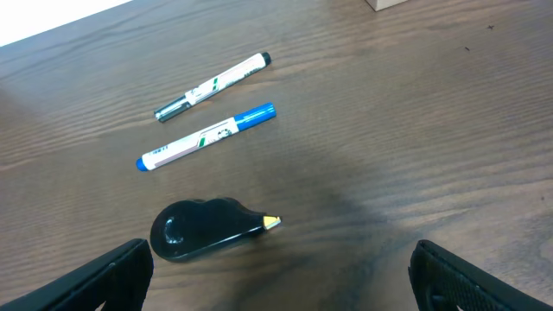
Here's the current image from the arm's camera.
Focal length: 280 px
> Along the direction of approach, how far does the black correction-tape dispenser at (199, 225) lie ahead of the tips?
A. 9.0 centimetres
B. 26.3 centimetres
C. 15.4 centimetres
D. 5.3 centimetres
A. 9.0 centimetres
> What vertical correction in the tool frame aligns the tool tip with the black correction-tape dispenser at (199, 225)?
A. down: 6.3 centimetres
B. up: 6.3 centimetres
A. down: 6.3 centimetres
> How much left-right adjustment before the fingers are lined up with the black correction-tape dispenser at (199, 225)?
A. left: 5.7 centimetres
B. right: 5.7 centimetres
A. left: 5.7 centimetres
